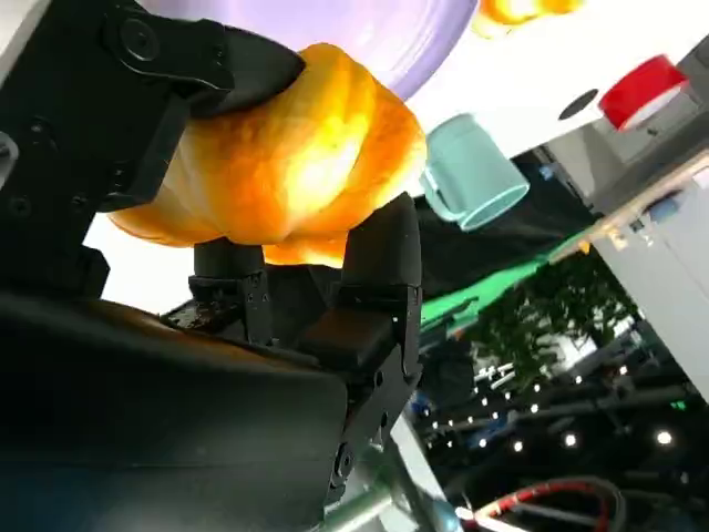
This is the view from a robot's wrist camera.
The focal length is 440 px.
Query: For this image, determine the depth of pixel x=697, y=134. I need it in m. Answer in JSON.
Result: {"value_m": 1.59}
Query: So which is further, pixel x=447, y=139 or the plate @ x=366, y=33? Answer in JSON.
Result: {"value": "pixel x=447, y=139"}
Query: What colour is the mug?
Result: The mug is a pale blue-green.
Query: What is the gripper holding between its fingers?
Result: A puffy, bread-like object
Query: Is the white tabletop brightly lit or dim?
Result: Brightly lit, almost washed out
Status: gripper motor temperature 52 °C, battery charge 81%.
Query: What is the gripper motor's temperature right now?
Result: The gripper motor is at 52 °C.
Query: From where this photo was taken, how far away is pixel x=285, y=306? I need it in m. Answer in JSON.
Result: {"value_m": 0.81}
